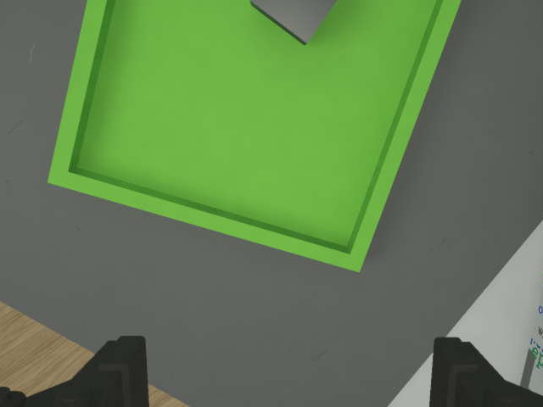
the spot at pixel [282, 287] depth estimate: 25 centimeters
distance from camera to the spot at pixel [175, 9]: 22 centimeters
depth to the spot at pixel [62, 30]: 22 centimeters
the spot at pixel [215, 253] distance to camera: 25 centimeters
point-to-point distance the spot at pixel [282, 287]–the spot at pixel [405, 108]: 10 centimeters
